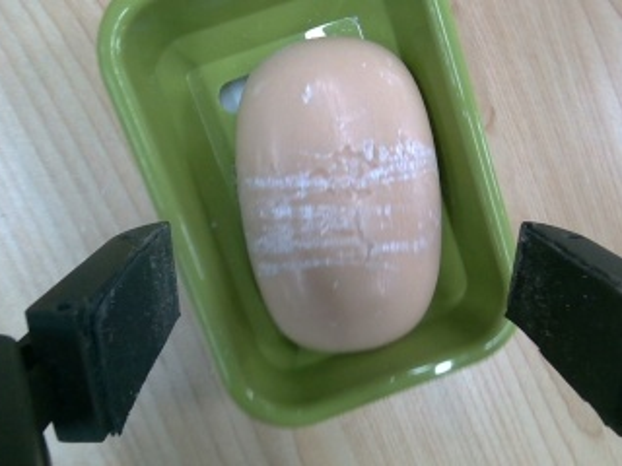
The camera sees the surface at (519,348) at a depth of 162 millimeters.
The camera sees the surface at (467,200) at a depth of 129 millimeters.
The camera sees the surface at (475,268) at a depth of 135 millimeters.
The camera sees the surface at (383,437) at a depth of 162 millimeters.
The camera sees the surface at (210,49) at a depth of 135 millimeters.
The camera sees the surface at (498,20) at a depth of 148 millimeters.
